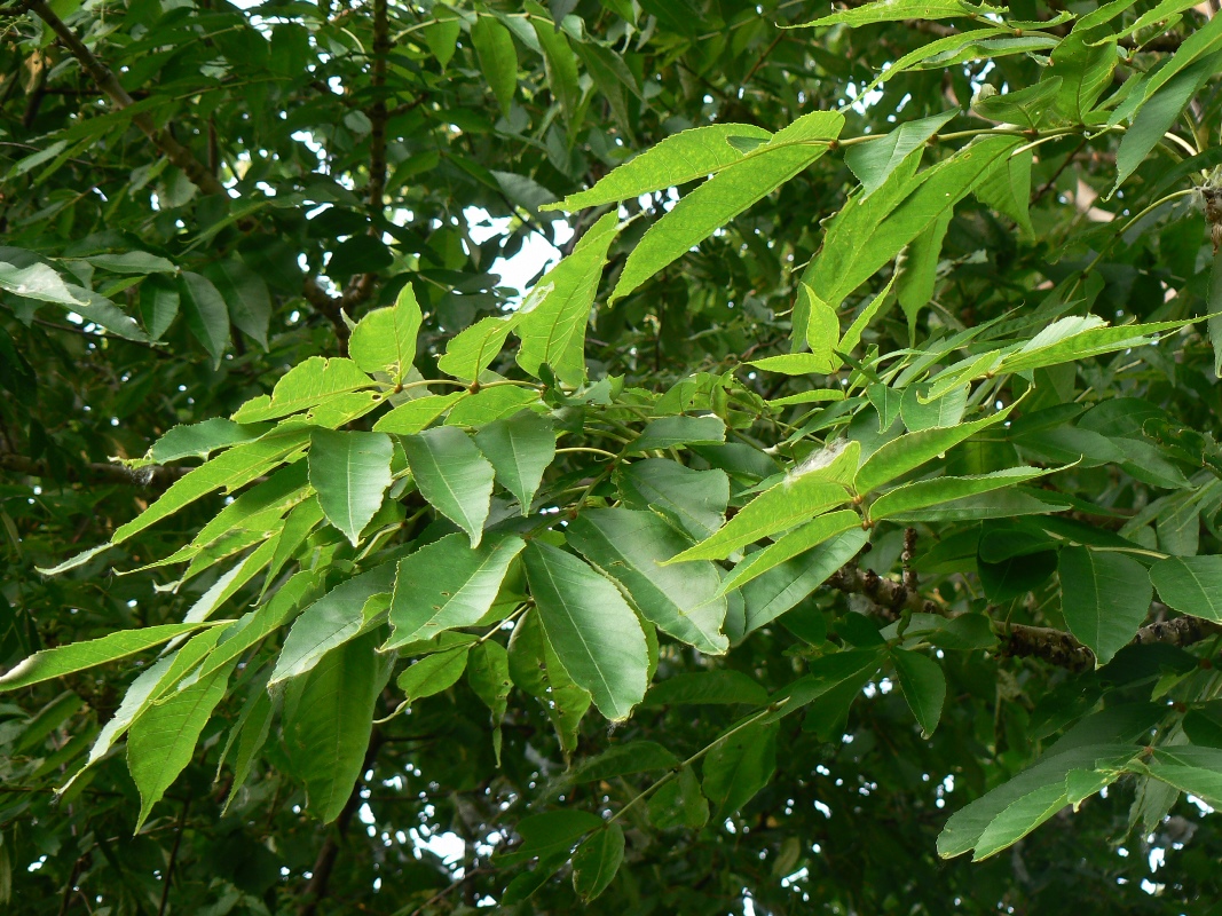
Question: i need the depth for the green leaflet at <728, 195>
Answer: The green leaflet at <728, 195> has a depth from the camera of 0.825 m.

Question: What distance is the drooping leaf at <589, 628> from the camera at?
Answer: Along the camera's viewing axis, the drooping leaf at <589, 628> is 0.722 m out.

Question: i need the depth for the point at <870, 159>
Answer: The camera sees the point at <870, 159> at a depth of 0.828 m.

